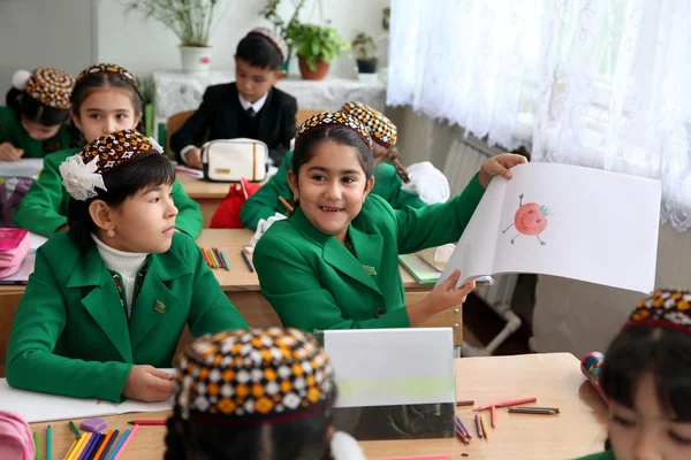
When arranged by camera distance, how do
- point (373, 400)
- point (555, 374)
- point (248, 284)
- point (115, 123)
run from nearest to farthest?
point (373, 400) → point (555, 374) → point (248, 284) → point (115, 123)

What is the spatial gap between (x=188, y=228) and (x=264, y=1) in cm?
343

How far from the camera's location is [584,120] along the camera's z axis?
9.39ft

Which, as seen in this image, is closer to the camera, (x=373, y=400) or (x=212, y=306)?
(x=373, y=400)

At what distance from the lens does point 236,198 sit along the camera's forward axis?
3.12 metres

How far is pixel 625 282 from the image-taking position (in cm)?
146

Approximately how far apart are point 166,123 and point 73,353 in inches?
107

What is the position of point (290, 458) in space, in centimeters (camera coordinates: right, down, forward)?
(-6, 23, 79)

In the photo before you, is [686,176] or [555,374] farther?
[686,176]

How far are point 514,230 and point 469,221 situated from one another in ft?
0.80

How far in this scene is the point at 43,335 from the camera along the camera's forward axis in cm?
154

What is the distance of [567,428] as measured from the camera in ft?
4.69

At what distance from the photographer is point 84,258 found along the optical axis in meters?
1.66

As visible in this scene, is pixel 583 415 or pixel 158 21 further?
pixel 158 21

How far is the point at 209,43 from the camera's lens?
18.4ft

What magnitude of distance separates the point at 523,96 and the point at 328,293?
2202 millimetres

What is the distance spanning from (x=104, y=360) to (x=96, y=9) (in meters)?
3.94

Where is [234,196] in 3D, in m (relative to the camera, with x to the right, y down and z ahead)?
(-0.45, -0.14, 3.13)

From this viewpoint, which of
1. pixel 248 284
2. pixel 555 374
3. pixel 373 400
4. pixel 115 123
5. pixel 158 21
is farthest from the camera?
pixel 158 21

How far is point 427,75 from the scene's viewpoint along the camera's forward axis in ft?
15.0

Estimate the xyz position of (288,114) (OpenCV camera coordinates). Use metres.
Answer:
(-0.31, -0.64, 4.29)

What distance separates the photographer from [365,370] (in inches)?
51.3

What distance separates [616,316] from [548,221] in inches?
61.4
